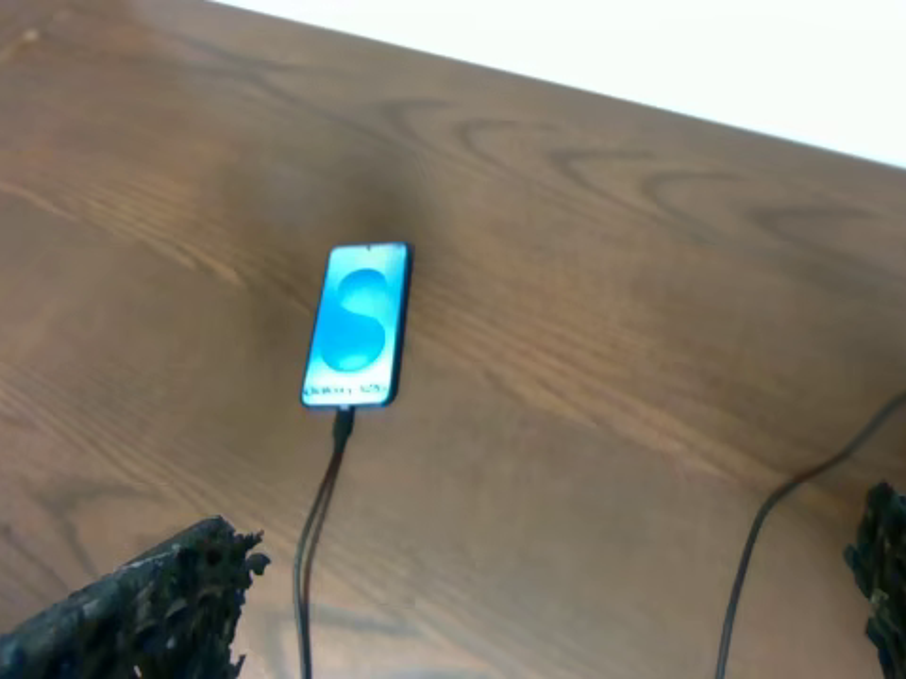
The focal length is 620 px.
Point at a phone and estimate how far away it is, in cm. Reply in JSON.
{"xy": [353, 366], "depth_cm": 49.5}
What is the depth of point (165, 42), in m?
0.744
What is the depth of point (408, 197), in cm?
59.1
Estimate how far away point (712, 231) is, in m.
0.545
